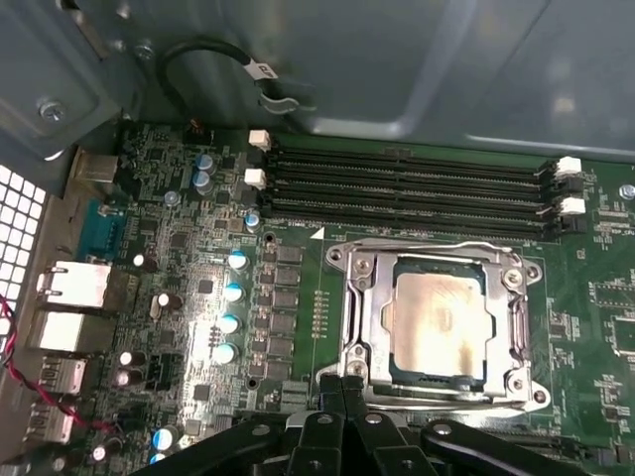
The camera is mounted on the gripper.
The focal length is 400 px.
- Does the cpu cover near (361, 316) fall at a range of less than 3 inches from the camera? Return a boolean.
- False
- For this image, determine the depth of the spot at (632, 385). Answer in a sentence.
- The camera is 6.9 inches from the spot at (632, 385).
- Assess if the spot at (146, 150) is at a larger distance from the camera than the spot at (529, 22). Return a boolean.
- True
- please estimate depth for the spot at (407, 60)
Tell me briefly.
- About 6.0 inches from the camera.
